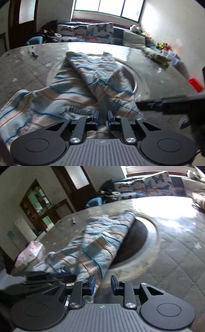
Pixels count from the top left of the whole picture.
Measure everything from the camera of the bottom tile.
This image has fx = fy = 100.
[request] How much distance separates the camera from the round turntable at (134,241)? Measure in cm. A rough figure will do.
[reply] 23
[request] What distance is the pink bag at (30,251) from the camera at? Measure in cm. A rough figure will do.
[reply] 41
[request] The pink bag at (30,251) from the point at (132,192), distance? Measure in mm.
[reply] 1728
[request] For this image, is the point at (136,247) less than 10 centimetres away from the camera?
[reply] No
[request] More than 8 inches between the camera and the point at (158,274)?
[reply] No
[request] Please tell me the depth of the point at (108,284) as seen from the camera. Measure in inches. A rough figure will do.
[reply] 7
